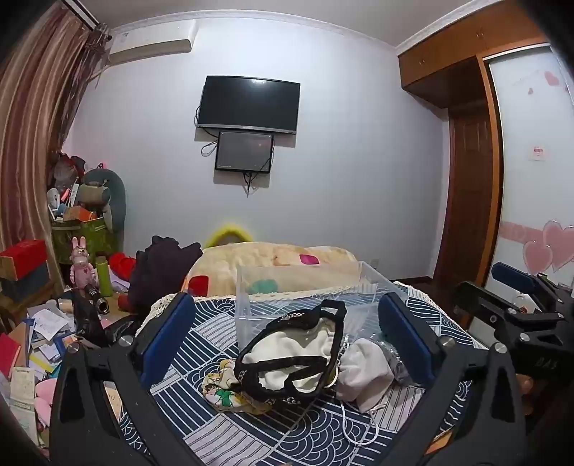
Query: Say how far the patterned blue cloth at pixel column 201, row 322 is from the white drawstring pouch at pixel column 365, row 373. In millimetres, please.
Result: Around 274 millimetres.
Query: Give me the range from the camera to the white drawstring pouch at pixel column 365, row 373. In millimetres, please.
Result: Roughly 187 millimetres.
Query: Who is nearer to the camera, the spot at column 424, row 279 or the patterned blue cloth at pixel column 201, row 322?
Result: That's the patterned blue cloth at pixel column 201, row 322.
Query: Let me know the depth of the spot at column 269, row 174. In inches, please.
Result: 63.5 inches.
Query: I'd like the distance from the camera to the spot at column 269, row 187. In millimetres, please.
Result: 1635 millimetres, roughly.
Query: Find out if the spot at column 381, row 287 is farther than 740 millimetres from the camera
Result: no
